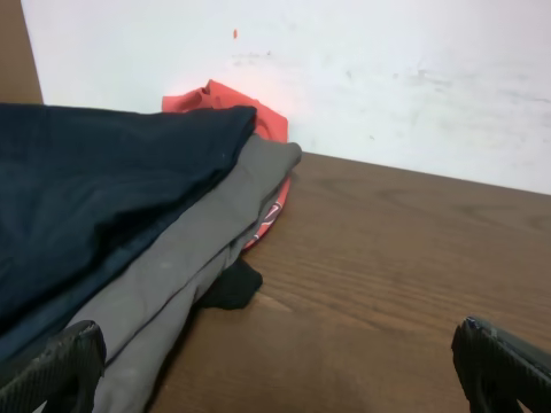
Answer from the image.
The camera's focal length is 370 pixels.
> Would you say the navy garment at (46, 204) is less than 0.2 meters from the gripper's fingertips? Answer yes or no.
no
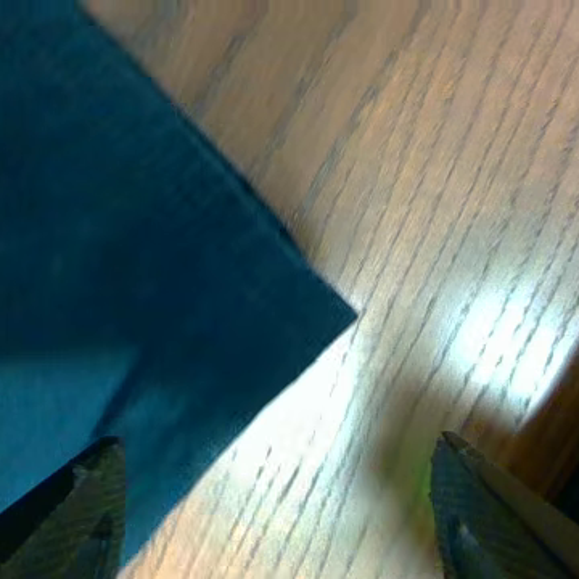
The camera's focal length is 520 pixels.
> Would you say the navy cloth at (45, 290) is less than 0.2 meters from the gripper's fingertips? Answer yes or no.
yes
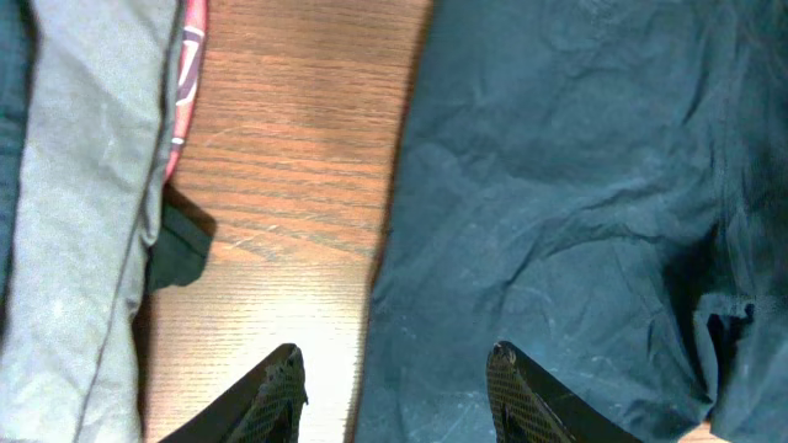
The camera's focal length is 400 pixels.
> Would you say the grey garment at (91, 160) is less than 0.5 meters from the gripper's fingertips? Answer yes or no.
yes
